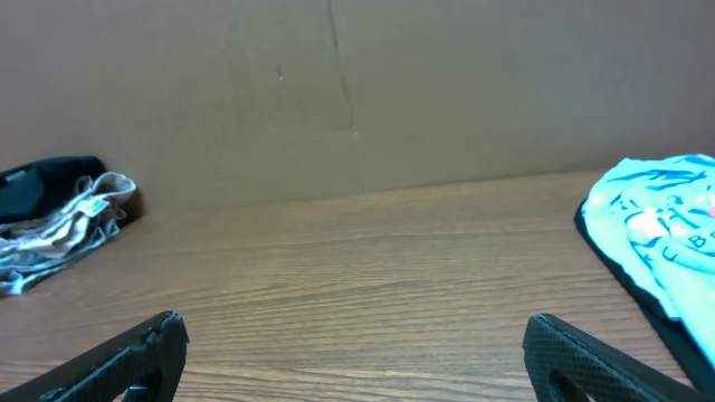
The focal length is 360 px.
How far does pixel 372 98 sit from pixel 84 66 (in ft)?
1.651

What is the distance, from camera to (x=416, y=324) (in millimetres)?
347

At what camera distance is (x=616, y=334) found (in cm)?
29.4

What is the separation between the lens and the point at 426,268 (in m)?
0.422

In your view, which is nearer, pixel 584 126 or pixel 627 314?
pixel 627 314

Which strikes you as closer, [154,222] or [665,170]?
[665,170]

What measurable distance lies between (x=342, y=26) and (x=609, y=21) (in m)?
0.358

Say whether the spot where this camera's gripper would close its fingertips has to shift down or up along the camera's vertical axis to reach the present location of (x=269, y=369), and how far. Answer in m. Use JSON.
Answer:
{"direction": "down", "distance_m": 0.121}

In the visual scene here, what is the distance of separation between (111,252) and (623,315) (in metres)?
0.732

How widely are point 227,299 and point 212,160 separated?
0.323 meters

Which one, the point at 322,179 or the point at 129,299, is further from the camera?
the point at 322,179

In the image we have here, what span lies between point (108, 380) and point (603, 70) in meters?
0.625

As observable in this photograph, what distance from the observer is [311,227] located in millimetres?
574

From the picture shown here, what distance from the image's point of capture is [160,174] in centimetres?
70.9

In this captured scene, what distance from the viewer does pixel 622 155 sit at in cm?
55.4

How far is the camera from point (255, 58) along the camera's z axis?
567mm

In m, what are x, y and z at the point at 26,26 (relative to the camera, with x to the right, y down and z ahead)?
(-0.547, -0.289, 0.601)

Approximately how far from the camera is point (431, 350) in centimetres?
31.6

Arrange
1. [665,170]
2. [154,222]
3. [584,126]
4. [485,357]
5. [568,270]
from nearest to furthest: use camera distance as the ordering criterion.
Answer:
[485,357], [568,270], [665,170], [584,126], [154,222]

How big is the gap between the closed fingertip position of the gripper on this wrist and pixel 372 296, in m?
0.310

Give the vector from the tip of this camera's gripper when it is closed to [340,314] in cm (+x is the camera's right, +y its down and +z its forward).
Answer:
(-1.5, 8.6, 28.5)

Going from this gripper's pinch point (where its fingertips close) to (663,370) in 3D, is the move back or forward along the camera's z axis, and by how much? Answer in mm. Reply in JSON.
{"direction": "forward", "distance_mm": 166}

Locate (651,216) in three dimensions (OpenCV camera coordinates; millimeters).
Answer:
(326, 18, 393)

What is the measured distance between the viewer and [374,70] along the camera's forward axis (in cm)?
55.0

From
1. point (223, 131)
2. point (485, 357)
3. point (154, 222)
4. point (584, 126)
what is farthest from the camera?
point (154, 222)

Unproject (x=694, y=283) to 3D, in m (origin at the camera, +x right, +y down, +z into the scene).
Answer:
(0.285, 0.070, 0.302)

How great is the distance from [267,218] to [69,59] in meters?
0.436
